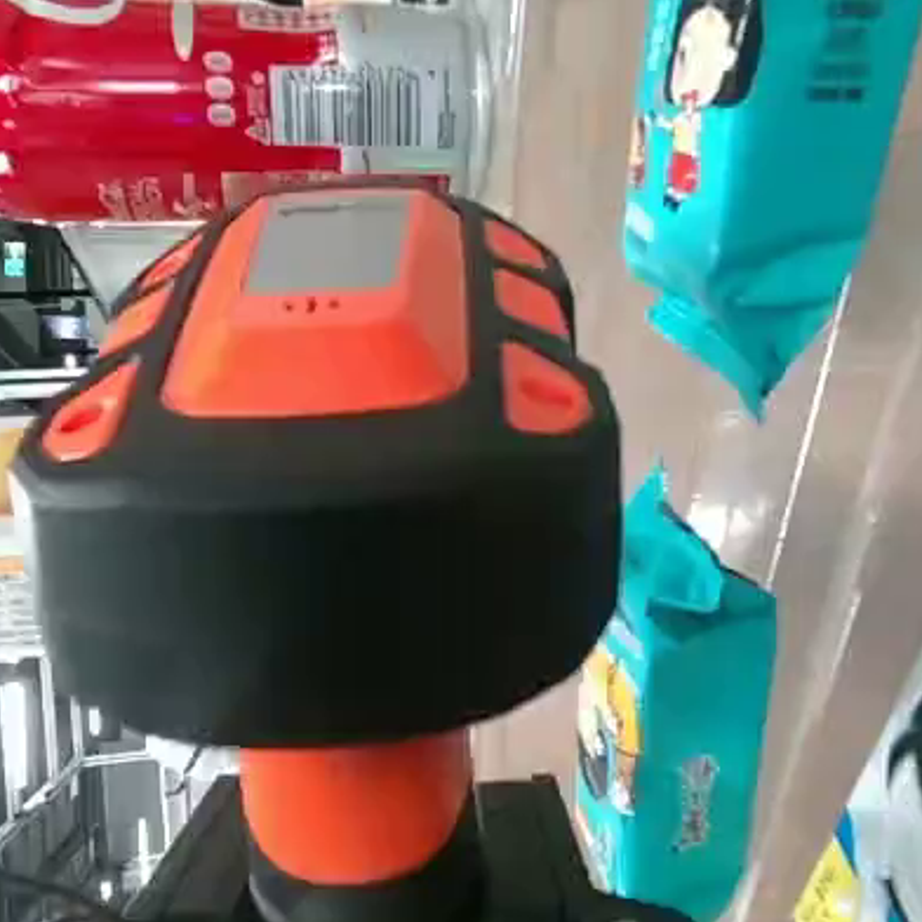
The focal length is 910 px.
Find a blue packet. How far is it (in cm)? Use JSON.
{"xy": [774, 69], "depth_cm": 14.9}
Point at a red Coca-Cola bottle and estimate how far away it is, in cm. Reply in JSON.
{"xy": [57, 109], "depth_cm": 20.1}
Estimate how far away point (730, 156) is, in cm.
15.6
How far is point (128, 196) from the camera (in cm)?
21.3
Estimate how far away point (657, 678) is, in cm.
20.3
